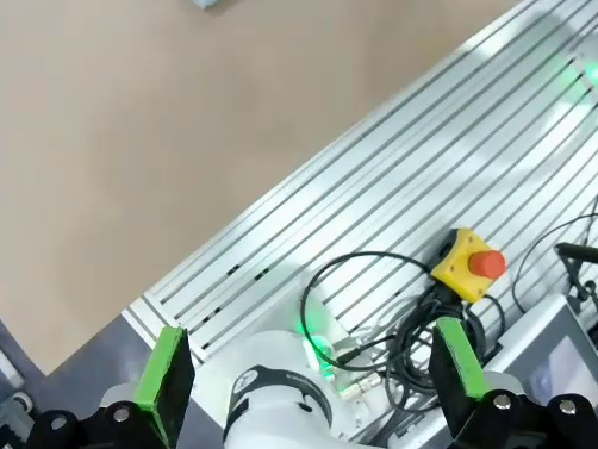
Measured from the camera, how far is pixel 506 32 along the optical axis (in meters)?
0.584

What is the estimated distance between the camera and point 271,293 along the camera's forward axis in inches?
23.77

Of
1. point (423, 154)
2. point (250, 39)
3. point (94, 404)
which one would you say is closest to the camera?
point (250, 39)

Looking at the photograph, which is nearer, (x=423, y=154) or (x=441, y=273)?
(x=441, y=273)

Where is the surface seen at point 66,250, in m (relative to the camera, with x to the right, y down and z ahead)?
(-0.266, 0.031, 0.445)

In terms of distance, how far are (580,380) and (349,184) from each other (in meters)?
0.521

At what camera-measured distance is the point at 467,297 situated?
0.560 metres

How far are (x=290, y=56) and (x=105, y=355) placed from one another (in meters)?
1.293

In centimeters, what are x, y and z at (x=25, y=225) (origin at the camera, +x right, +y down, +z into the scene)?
(-32.2, 0.3, 43.9)

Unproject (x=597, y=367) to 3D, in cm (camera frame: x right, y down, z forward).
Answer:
(51.3, 25.1, 59.2)

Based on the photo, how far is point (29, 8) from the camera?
1.356 feet

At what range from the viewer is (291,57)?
0.440 metres

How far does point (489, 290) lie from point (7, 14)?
78.8 centimetres

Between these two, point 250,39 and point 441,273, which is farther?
point 441,273

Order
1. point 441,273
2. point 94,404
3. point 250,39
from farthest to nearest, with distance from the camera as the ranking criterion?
point 94,404, point 441,273, point 250,39

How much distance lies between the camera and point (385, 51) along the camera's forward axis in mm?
445

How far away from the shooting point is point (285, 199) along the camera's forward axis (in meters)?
0.591

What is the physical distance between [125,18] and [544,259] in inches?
27.44

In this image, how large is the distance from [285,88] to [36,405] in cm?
160.1

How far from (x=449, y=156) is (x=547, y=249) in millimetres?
235

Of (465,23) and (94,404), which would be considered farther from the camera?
(94,404)

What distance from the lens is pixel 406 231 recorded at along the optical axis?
1.991ft

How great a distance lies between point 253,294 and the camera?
60.3 centimetres
